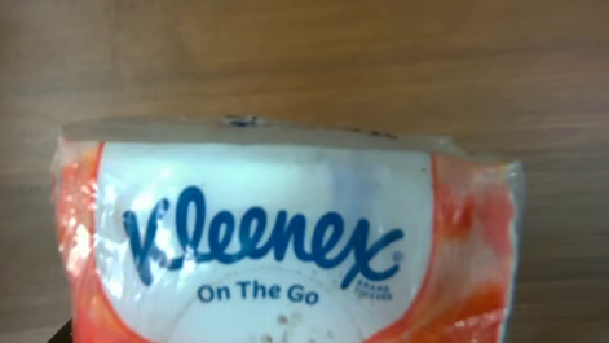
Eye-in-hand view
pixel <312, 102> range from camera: 0.240 meters
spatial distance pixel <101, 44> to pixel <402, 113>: 0.175 meters
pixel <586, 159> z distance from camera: 0.258 meters
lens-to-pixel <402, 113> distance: 0.245 meters
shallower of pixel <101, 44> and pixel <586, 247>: Pixel <101, 44>
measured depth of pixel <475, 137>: 0.251 meters
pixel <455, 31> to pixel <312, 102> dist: 0.091 meters
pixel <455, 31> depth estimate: 0.246 meters
